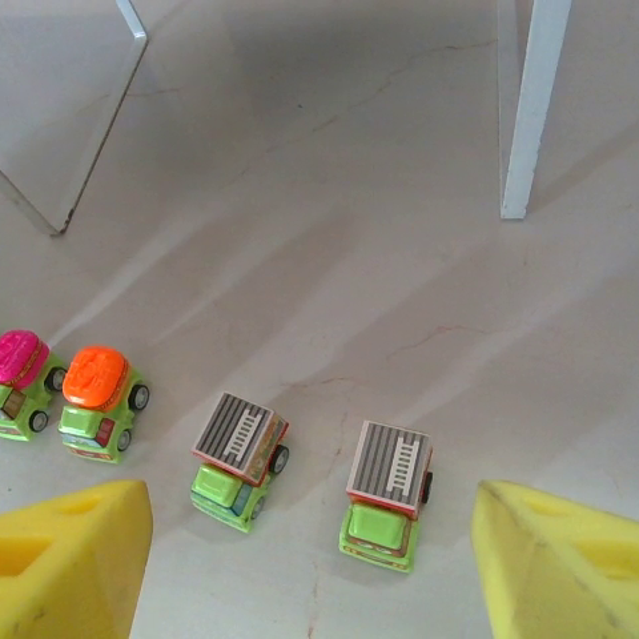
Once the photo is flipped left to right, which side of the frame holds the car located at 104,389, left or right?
Right
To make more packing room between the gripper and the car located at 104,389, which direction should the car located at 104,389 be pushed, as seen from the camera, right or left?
Left
